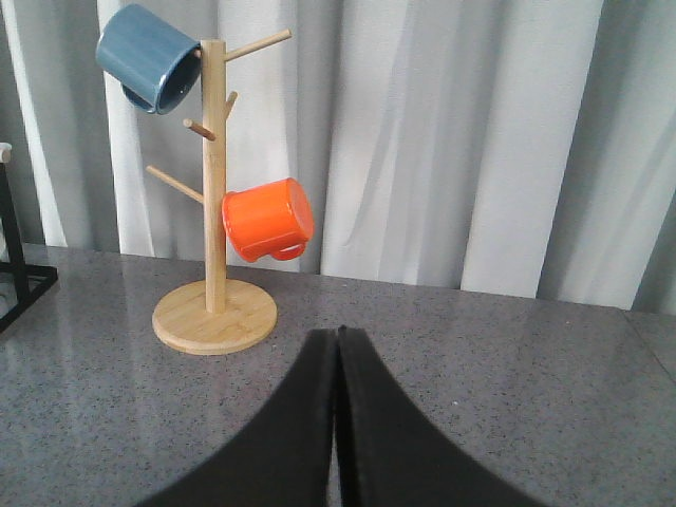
pixel x=95, y=81 distance from viewpoint: 62.7 centimetres.
pixel x=90, y=161 depth from viewpoint: 67.5 centimetres.
pixel x=92, y=58 distance from viewpoint: 61.4 centimetres.
pixel x=557, y=373 depth value: 54.0 centimetres.
d(pixel x=95, y=81, pixel x=557, y=373): 61.6 centimetres.
